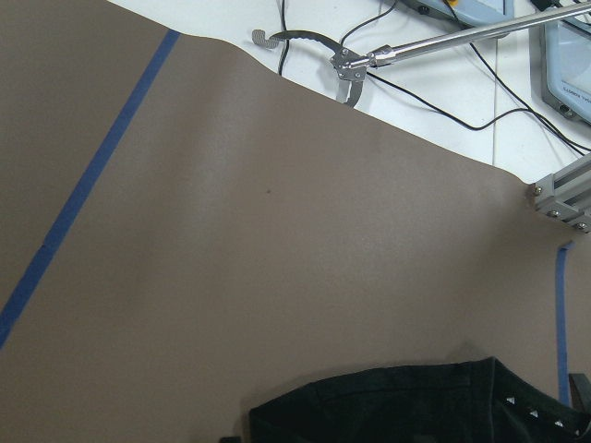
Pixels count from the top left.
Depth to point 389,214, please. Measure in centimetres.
36.2 centimetres
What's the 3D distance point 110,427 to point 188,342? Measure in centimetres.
6.2 centimetres
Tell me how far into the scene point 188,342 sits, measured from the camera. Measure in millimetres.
273 millimetres
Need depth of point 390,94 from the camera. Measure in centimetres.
57.6 centimetres
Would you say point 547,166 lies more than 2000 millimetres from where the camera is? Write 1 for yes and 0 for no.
0
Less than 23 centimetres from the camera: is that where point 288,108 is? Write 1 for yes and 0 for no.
0
